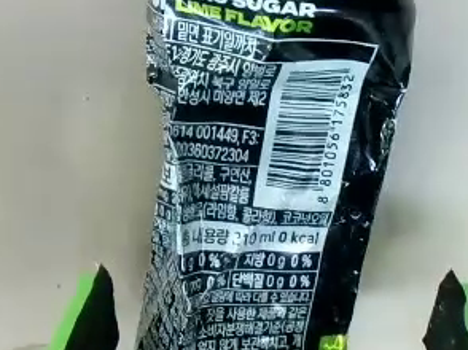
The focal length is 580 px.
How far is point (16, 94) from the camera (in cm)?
14.2
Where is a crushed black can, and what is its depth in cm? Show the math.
Pixel: (261, 193)
Edges: (158, 195), (372, 209)
Size in the image = √((372 - 158)² + (209 - 195)²) = 214 px
Real size ≈ 4.2 cm
Depth = focal length × real size / size in the image = 580 × 4.2 / 214 = 11.4 cm
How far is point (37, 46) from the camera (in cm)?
13.8
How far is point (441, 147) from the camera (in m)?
0.15
